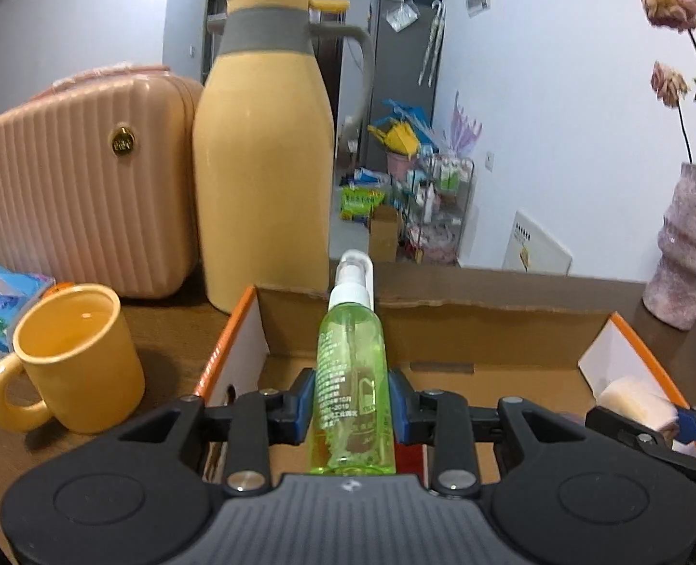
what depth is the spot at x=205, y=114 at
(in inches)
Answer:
10.8
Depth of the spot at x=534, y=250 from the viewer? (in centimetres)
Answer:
120.4
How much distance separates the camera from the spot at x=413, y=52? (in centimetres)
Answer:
236.8
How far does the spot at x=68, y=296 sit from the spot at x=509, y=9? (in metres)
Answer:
1.924
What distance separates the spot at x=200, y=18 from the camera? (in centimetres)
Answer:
231.7
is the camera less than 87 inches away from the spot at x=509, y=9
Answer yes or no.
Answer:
Yes
